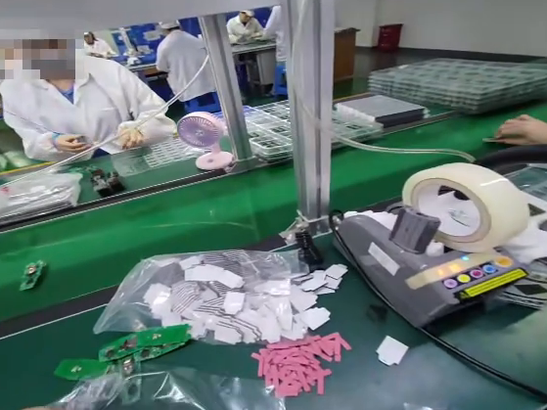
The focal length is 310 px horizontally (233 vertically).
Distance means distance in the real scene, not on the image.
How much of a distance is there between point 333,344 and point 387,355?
63 mm

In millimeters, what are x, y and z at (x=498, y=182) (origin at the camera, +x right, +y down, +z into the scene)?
(214, -29, 310)

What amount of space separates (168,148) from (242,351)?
2.830 ft

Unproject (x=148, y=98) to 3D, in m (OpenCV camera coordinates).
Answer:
(-0.459, -0.523, 1.084)

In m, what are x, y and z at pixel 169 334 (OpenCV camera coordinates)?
(-0.139, 0.228, 0.418)

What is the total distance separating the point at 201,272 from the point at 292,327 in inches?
6.56

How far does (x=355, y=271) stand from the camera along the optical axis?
49.2cm

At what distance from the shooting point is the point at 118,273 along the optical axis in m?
0.58

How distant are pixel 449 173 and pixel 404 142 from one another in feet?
3.30

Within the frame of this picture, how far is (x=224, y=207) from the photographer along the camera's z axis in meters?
0.90

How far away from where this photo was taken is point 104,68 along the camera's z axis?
3.123 ft

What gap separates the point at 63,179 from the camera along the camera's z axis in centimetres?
85.5

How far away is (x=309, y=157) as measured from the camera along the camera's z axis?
43.0cm

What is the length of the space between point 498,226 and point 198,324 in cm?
38.5

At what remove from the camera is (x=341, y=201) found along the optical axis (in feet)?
5.63

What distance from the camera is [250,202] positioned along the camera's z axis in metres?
0.89

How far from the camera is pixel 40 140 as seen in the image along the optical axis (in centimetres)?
100.6

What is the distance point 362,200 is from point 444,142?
1.909ft
